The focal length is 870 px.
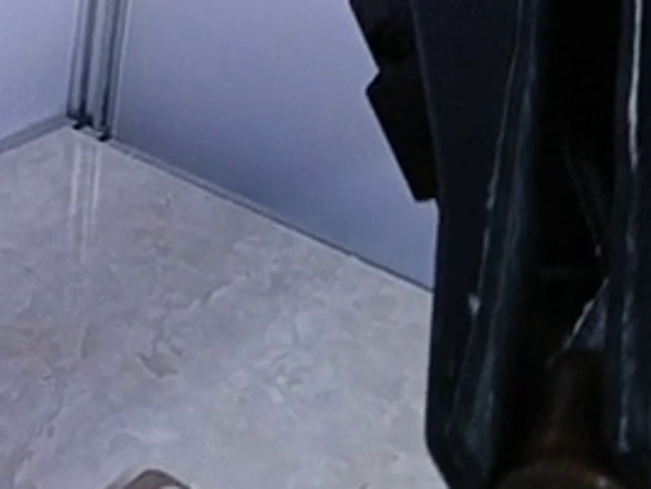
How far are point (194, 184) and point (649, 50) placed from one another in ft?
1.85

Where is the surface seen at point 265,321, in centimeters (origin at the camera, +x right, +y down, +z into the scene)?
(-3.6, 4.5, 50.9)

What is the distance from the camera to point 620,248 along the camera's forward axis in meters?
0.08

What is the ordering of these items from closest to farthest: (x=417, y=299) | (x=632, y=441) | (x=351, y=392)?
(x=632, y=441) < (x=351, y=392) < (x=417, y=299)

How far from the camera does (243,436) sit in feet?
1.39

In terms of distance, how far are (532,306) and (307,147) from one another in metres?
0.59

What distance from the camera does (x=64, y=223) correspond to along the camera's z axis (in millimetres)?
558

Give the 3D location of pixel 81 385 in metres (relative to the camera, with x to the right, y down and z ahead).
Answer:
(-0.127, 0.070, 0.434)

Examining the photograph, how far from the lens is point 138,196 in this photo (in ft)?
1.99

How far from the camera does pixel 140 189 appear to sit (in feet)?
2.01

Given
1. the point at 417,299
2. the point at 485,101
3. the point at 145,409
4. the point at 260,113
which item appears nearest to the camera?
the point at 485,101

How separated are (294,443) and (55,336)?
0.482ft

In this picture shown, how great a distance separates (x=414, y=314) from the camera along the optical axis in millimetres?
545

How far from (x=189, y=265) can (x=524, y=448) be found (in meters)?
0.48

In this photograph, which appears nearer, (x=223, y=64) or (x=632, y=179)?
(x=632, y=179)

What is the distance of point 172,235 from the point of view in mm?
569

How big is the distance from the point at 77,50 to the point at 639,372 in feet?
2.31

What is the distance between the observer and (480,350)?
0.278ft

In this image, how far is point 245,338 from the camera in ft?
1.62

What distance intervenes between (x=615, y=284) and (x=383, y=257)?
0.59m

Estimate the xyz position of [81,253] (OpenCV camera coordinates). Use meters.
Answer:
(-0.154, 0.004, 0.533)

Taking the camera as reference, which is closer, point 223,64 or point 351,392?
point 351,392
